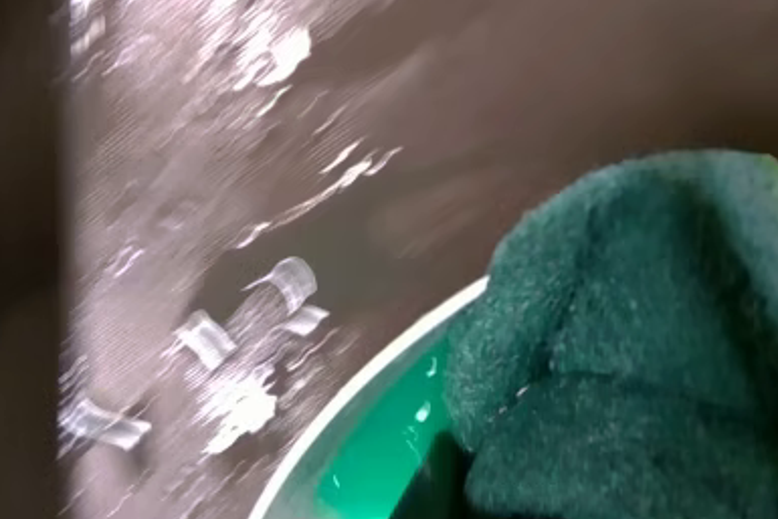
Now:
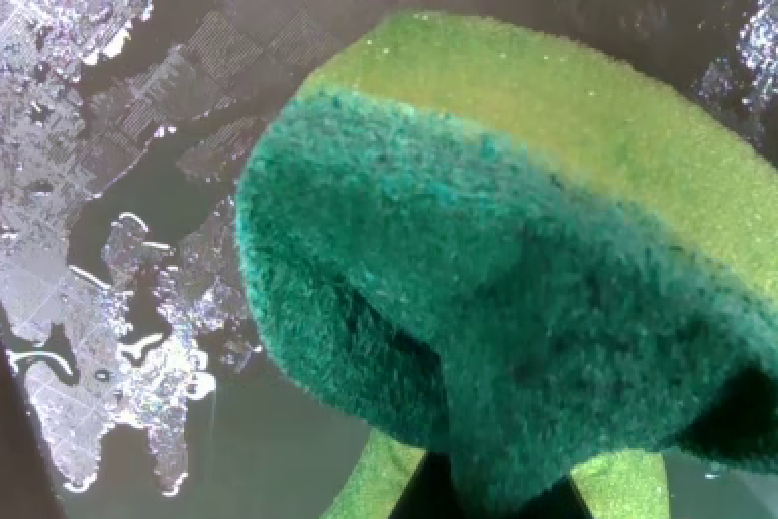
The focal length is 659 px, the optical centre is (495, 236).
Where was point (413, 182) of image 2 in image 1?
moved
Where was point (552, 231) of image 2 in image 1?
moved
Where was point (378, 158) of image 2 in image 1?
moved
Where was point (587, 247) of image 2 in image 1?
moved
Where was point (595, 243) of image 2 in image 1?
moved
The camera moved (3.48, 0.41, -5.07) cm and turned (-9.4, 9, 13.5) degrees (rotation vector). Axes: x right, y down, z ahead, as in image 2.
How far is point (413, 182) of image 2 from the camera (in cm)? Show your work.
Match in image 1: it moved, so can't triangulate
Depth by eye ≈ 7.1 cm
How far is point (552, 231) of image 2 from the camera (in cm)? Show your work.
Match in image 1: it moved, so can't triangulate
Depth by eye ≈ 7.0 cm
